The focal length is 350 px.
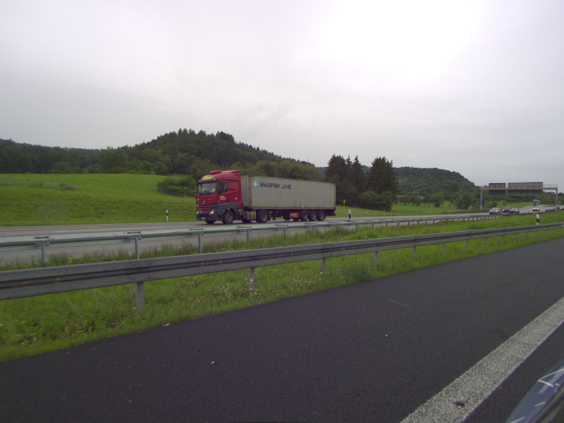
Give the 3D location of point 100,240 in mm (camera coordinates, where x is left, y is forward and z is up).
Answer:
(4374, 8269, -680)

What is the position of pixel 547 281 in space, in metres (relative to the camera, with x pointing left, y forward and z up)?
(-5.51, 7.51, -1.39)

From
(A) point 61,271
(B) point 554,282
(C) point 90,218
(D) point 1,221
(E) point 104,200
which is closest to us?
(A) point 61,271

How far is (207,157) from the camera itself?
64.0 meters

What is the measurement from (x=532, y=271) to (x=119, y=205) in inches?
1202

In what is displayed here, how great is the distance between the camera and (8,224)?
69.9 feet

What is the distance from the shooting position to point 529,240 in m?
16.8

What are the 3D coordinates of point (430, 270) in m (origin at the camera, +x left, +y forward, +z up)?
(-3.60, 8.68, -1.38)

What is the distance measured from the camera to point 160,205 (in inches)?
1340

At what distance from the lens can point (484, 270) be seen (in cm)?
879

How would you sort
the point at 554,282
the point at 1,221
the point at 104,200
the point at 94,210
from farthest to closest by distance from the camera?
the point at 104,200
the point at 94,210
the point at 1,221
the point at 554,282

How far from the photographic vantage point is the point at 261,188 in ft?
92.1

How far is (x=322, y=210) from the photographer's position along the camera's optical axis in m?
34.4

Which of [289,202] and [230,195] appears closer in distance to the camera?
[230,195]

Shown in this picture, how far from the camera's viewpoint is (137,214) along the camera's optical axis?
101 ft

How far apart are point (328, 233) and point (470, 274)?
23.8 feet

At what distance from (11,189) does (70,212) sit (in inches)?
229

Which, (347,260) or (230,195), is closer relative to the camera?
(347,260)

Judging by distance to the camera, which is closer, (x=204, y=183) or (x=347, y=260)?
(x=347, y=260)

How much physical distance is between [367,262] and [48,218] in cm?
2522

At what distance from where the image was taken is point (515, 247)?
562 inches

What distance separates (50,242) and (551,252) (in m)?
15.7

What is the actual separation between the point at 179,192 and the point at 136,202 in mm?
18755
